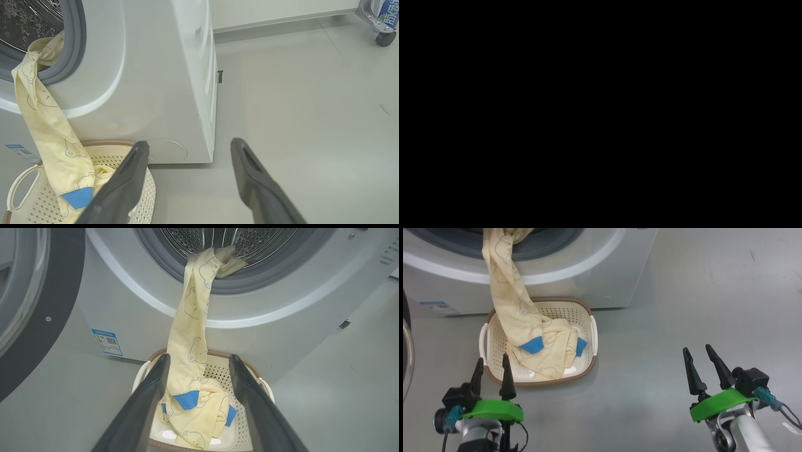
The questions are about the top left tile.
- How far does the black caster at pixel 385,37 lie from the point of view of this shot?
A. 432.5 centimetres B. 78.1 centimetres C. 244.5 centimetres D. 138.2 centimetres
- B.
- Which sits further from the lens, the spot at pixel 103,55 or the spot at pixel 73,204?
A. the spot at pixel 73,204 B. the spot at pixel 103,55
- A.
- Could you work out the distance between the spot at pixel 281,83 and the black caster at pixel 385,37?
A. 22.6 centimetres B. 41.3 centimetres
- B.
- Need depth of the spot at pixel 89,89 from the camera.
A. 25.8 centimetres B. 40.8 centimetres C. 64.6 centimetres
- B.
